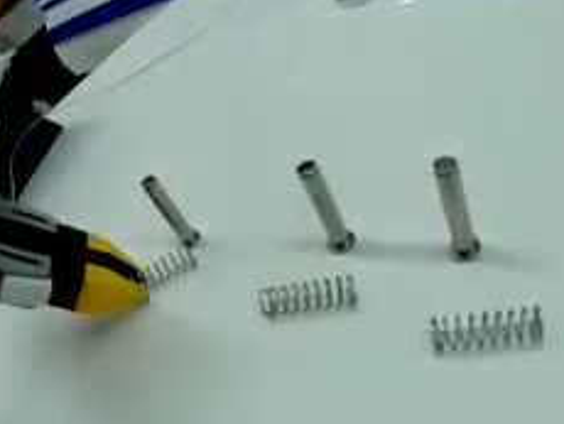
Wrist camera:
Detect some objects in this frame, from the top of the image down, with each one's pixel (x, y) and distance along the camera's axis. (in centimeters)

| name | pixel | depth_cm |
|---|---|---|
| metal rod | [339, 238] | 28.9 |
| metal rod | [464, 241] | 24.0 |
| metal spring | [175, 263] | 35.6 |
| metal spring | [337, 292] | 26.9 |
| metal spring | [523, 327] | 19.9 |

